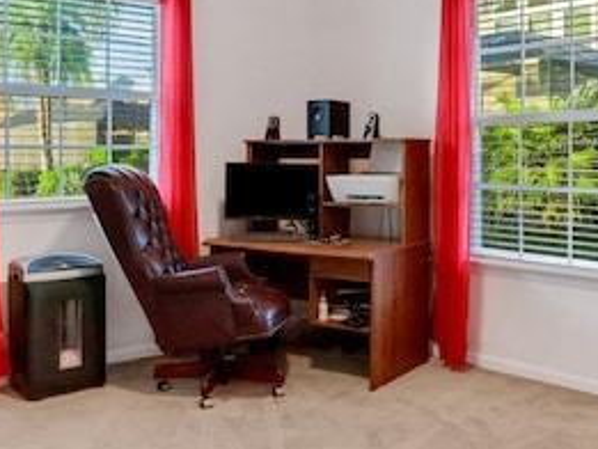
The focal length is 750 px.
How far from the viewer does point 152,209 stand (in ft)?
12.7

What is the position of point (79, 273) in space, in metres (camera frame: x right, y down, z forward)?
(-1.08, 0.23, 3.75)

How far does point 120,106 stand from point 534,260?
2.47m

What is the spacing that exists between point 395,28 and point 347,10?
0.44m

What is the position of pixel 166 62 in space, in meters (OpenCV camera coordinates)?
(-0.77, -0.94, 4.26)

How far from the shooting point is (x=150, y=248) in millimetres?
3730

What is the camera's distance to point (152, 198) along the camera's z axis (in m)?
3.91

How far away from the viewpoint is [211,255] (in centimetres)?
434

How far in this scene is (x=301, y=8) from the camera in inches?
195

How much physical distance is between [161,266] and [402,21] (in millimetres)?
2029

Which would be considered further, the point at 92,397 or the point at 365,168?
the point at 365,168

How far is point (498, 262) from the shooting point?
13.2ft

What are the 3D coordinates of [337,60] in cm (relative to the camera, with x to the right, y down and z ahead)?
(26, -108, 479)

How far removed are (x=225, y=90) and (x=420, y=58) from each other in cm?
123

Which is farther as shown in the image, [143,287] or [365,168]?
[365,168]

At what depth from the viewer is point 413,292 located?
13.6 ft

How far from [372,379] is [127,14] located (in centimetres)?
246

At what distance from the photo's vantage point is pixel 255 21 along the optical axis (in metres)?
4.74

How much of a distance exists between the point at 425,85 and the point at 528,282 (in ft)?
4.13

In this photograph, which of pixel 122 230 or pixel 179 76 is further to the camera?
pixel 179 76

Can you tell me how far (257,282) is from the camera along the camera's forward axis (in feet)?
13.5
